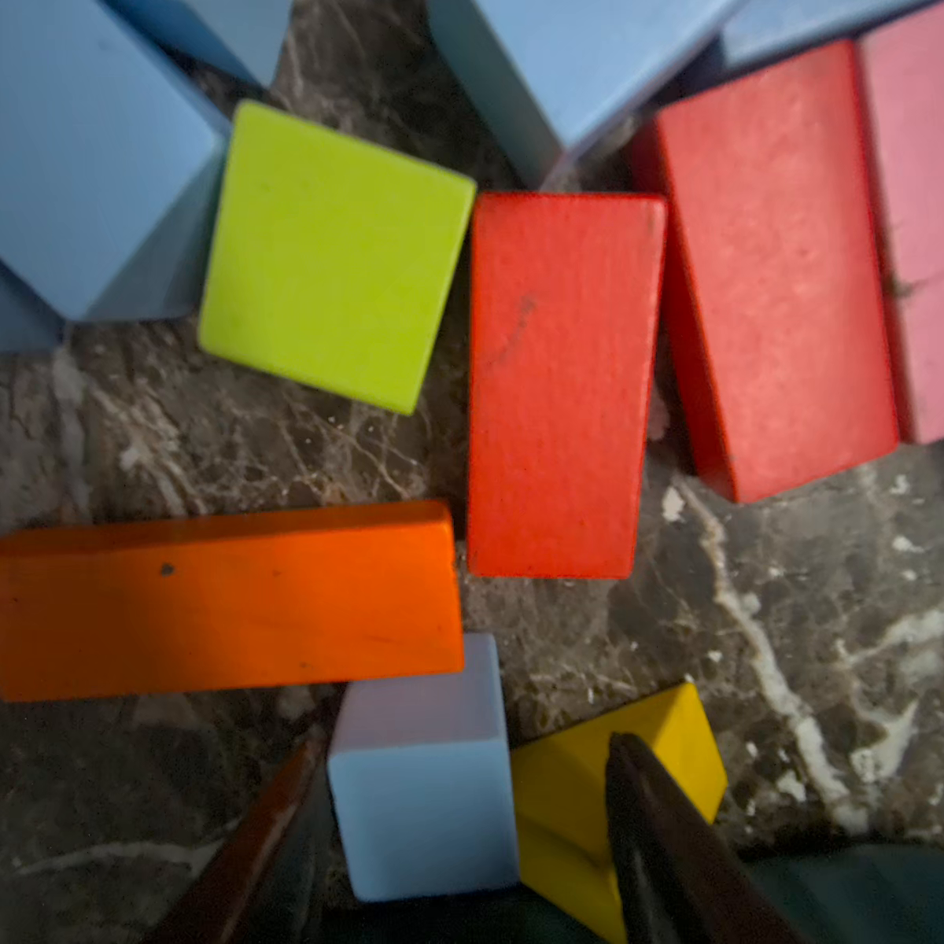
> Measuring x from the photo's centre, increasing to the left, is the orange bar near (219, 602)'s horizontal error positive or negative?
Positive
> Which side of the orange bar near (219, 602) would I tap, right or left as seen in the image, to move it farther from the blue cube near (422, 808)?
Right
